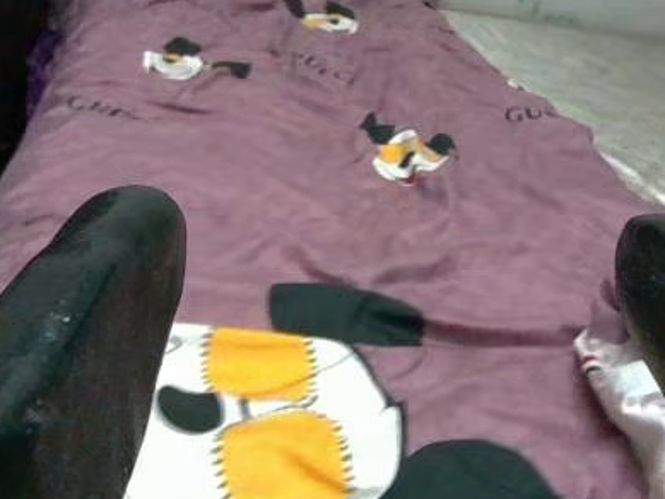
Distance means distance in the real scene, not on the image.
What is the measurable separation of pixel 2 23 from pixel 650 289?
1132 mm

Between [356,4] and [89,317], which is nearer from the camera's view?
[89,317]

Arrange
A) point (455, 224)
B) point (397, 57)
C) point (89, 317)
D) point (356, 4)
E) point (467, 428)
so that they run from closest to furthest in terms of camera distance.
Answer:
point (89, 317)
point (467, 428)
point (455, 224)
point (397, 57)
point (356, 4)

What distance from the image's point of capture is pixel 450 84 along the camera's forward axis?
912mm

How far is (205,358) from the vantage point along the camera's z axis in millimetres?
421

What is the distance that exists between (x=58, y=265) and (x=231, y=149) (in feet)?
1.99

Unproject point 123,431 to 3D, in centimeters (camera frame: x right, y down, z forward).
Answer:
(-2.4, 2.0, 8.2)

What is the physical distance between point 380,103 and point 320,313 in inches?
16.88

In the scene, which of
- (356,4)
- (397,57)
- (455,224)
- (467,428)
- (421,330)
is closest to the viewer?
(467,428)

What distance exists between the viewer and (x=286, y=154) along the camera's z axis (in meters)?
0.68

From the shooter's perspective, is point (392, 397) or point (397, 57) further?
point (397, 57)

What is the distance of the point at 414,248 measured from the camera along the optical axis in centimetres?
55.2

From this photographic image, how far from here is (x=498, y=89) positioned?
91.5 centimetres

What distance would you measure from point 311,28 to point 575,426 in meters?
0.77

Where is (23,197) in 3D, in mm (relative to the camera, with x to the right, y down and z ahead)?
(-244, -42, 560)

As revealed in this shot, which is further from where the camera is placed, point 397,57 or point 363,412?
point 397,57

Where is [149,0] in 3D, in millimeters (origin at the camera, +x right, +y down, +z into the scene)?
(-264, -359, 987)

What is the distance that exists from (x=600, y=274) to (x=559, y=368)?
13.5cm

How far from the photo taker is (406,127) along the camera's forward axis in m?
0.76

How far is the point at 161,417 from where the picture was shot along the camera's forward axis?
37.4 centimetres

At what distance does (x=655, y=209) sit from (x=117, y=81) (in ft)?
1.90

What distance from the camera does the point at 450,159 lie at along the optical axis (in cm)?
71.4

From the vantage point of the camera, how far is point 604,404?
16.20 inches
